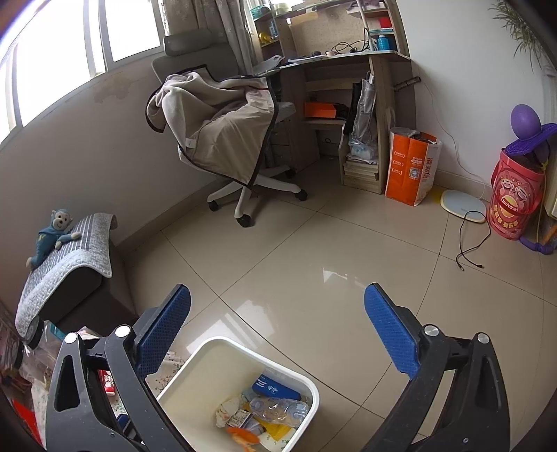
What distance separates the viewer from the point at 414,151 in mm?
740

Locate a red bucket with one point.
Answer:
(515,198)

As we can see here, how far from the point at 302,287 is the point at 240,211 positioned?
496mm

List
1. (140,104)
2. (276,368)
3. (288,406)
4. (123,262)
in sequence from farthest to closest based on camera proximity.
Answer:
(123,262) → (140,104) → (288,406) → (276,368)

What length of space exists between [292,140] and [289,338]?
112.9 cm

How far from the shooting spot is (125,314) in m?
0.611

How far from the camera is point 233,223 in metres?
1.081

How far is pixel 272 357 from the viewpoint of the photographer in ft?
1.712

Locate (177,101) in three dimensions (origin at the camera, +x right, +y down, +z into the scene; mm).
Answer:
(-389, -485, 655)

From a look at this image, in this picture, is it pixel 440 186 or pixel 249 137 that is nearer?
pixel 249 137

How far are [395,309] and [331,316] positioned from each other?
1.860 ft

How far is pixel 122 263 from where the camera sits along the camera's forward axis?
36.13 inches

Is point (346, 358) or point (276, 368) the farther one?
point (346, 358)

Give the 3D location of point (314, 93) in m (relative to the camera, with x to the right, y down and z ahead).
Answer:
(0.241, -0.905, 1.233)

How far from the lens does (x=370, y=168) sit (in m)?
0.977

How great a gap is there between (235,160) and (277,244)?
0.380 m

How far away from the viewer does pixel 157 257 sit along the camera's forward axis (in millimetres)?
994

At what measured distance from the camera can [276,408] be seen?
1.028 ft

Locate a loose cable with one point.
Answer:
(470, 243)
